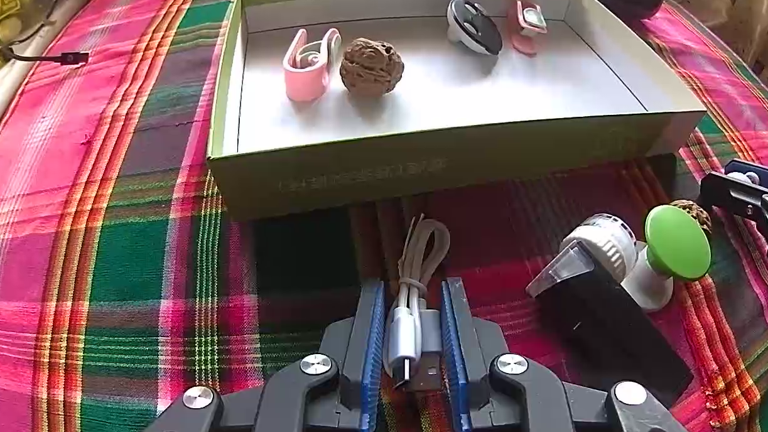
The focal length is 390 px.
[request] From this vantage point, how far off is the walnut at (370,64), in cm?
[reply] 17.3 centimeters
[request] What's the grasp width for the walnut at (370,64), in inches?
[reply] 1.2 inches
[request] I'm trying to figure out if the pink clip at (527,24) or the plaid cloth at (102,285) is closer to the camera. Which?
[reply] the plaid cloth
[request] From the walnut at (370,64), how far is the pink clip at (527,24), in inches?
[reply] 4.5 inches
